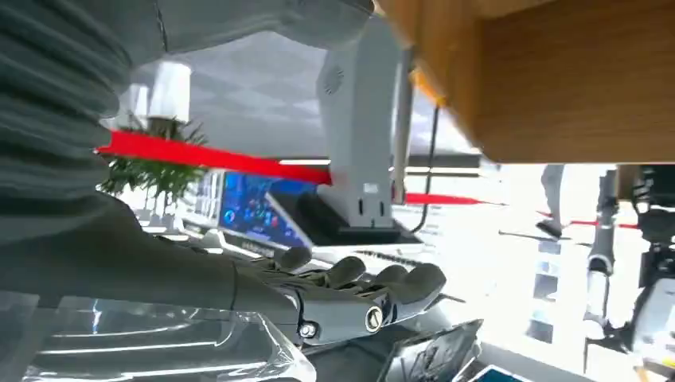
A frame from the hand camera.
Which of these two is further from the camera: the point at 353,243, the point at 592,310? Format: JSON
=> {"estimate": "point at 592,310"}
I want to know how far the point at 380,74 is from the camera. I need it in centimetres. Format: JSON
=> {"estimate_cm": 112.1}
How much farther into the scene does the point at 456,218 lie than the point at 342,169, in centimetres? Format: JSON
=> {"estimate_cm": 401.6}
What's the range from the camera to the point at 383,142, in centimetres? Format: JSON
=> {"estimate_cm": 113.7}
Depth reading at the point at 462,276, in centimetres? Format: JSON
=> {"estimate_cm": 497.7}
